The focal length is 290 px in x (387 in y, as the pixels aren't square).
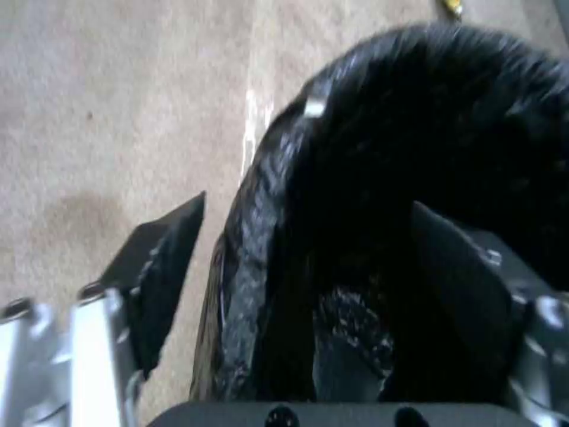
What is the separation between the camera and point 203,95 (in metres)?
0.44

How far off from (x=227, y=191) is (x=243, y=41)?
0.21 metres

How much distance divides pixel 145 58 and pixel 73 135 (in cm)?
13.1

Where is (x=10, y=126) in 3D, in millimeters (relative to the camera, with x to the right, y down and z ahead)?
(-338, -79, 353)

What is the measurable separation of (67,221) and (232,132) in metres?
0.22

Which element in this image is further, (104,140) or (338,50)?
(338,50)

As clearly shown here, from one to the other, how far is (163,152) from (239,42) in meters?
0.19

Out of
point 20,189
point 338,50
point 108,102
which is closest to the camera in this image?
point 20,189

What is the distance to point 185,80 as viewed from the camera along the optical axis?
1.430ft

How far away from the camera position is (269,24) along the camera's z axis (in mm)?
503

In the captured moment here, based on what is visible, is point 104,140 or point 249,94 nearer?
point 104,140

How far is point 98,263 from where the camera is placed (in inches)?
13.15

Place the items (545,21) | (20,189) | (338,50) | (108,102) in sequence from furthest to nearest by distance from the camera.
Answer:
(545,21) → (338,50) → (108,102) → (20,189)

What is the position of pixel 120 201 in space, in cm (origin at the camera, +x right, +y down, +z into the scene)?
(-20.7, -1.0, 36.3)

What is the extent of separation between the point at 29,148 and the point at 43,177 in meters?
0.03

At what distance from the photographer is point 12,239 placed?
1.050ft

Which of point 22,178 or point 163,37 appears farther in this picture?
point 163,37

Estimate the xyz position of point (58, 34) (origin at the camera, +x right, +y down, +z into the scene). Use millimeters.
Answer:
(-317, -186, 402)

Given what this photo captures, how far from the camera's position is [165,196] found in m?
0.38

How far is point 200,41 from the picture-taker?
1.509 feet

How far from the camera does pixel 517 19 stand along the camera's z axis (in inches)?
27.46

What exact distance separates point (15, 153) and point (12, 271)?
0.365ft

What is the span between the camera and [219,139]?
42.3 cm
